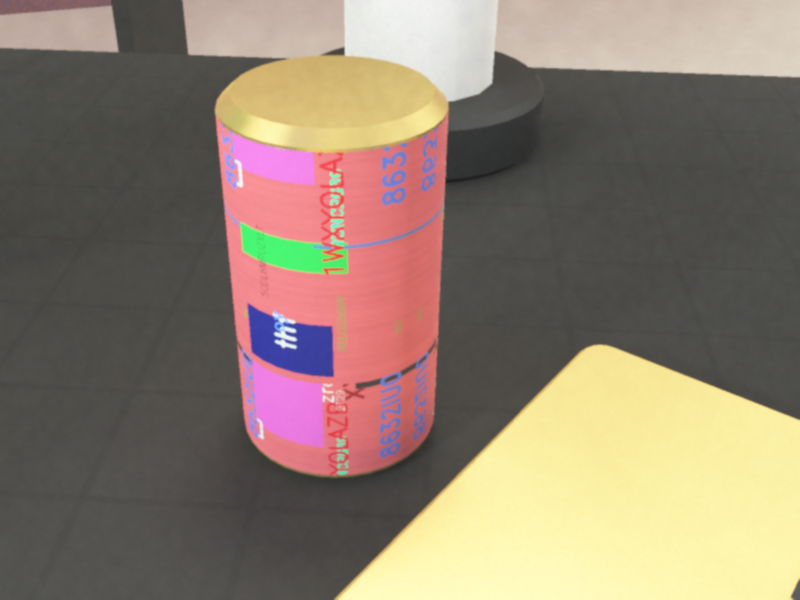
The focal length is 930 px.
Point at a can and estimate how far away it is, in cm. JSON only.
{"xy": [335, 257], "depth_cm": 25.7}
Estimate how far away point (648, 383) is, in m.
0.332
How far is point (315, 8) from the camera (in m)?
3.586
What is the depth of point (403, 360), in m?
0.285
